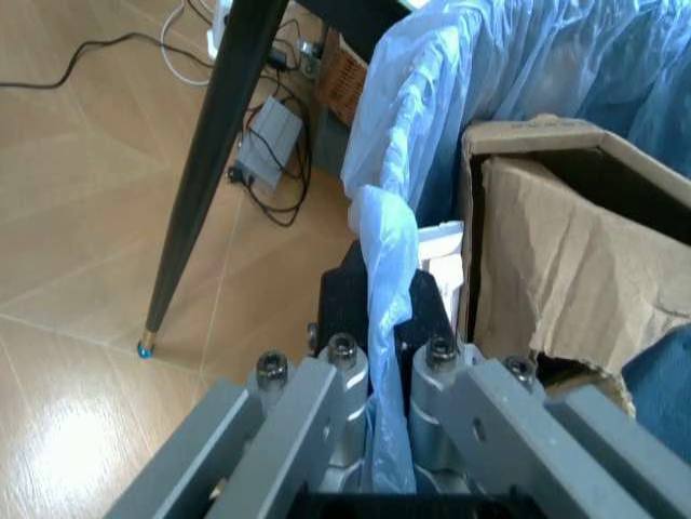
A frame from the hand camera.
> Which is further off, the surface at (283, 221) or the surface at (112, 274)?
Depth comparison of the surface at (283, 221) and the surface at (112, 274): the farther is the surface at (283, 221).
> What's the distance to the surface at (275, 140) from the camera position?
The z-distance from the camera to the surface at (275, 140) is 1104 mm.
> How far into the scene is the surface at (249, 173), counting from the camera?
The surface at (249, 173) lies at roughly 1042 mm from the camera.
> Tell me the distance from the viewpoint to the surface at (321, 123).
The surface at (321, 123) has a depth from the camera of 1198 mm.
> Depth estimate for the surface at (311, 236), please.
The camera is separated from the surface at (311, 236) by 1097 mm.
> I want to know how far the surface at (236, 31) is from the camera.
Measured from the camera, the surface at (236, 31) is 343 mm away.
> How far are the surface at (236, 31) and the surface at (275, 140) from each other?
The distance of the surface at (236, 31) from the surface at (275, 140) is about 779 mm.
